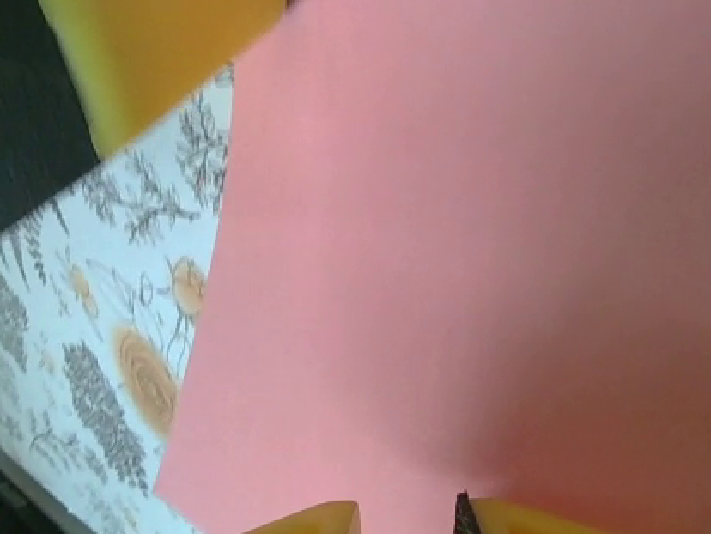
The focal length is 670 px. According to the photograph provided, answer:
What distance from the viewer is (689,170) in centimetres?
6.9

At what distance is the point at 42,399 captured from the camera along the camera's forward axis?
1.031 ft

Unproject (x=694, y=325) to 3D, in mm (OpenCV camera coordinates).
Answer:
(39, 7, 74)

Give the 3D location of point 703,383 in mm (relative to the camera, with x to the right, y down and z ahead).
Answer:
(41, 14, 76)

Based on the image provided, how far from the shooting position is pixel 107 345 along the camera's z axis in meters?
0.224

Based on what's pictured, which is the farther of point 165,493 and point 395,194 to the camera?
point 165,493

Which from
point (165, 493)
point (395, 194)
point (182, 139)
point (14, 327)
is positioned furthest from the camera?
point (14, 327)

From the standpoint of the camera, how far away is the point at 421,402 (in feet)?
0.372

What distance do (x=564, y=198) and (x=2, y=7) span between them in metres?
0.067

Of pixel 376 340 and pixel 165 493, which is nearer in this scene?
pixel 376 340

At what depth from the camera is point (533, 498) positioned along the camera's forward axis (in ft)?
0.335

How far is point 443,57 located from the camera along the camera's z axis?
87 millimetres

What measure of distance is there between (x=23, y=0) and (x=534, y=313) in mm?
72

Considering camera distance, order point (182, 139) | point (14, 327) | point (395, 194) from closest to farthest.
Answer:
point (395, 194)
point (182, 139)
point (14, 327)

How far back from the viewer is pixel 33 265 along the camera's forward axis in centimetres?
25.0

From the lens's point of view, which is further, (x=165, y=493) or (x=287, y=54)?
(x=165, y=493)

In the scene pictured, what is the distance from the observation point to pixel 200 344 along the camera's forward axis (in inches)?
6.50

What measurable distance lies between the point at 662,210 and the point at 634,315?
1.4 cm

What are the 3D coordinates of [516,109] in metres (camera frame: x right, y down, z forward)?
(0.020, -0.020, 0.082)

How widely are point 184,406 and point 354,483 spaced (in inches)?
2.55

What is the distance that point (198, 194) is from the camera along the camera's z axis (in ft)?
0.482

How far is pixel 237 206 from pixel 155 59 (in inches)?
2.07
